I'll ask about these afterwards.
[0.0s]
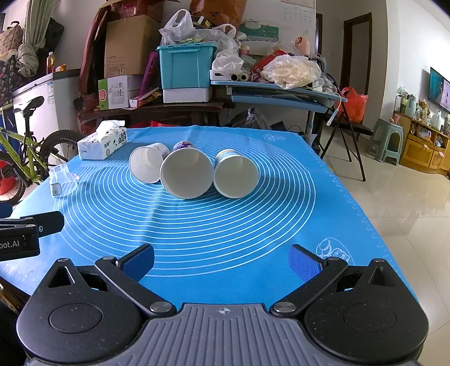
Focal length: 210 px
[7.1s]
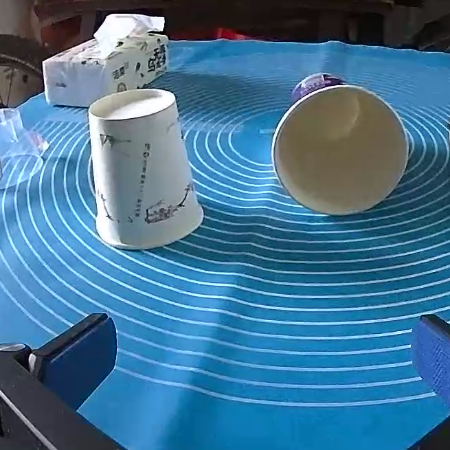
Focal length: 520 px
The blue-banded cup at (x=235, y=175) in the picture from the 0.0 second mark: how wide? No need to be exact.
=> 71 millimetres
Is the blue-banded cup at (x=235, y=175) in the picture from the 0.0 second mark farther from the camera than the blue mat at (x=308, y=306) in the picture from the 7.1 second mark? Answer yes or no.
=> Yes
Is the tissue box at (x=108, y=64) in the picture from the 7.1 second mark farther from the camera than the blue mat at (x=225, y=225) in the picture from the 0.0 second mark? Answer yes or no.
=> Yes
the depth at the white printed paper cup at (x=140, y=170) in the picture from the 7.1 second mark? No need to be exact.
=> 270 millimetres
